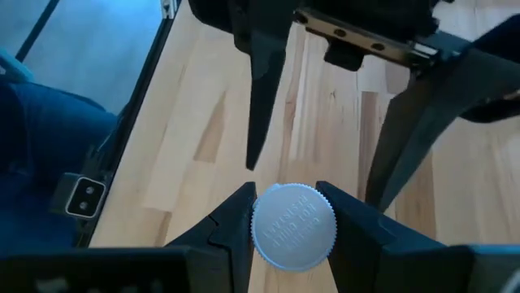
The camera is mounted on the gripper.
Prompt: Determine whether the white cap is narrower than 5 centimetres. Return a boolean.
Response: True

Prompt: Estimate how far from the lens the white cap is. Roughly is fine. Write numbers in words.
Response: Eight centimetres

